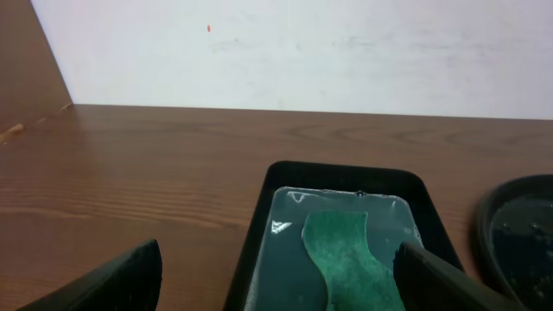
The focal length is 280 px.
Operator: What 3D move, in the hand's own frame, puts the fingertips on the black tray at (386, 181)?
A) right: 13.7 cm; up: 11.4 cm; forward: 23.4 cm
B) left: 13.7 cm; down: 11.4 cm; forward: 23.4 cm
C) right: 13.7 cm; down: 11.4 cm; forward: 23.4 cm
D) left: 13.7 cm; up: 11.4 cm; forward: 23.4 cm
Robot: C)
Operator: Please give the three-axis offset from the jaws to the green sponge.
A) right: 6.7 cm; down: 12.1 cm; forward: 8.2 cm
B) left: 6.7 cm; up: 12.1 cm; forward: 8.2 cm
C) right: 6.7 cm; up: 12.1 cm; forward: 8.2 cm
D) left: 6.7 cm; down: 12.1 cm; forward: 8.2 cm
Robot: A)
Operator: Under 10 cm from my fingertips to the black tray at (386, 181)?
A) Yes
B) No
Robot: B)
